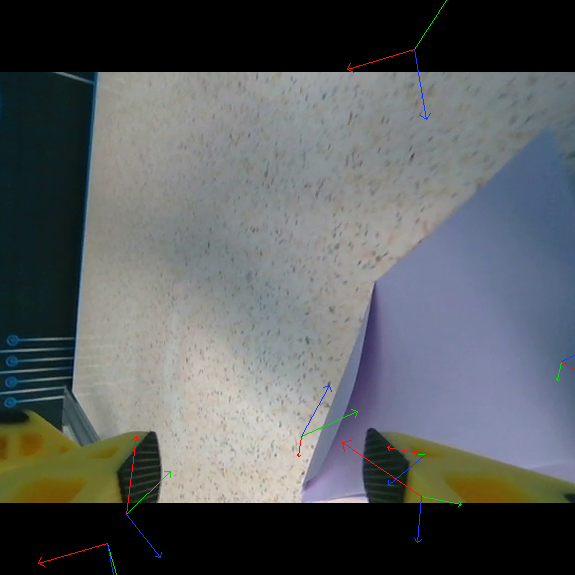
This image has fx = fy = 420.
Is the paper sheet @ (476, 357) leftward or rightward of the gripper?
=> Right.
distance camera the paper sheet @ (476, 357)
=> 16.9 cm.
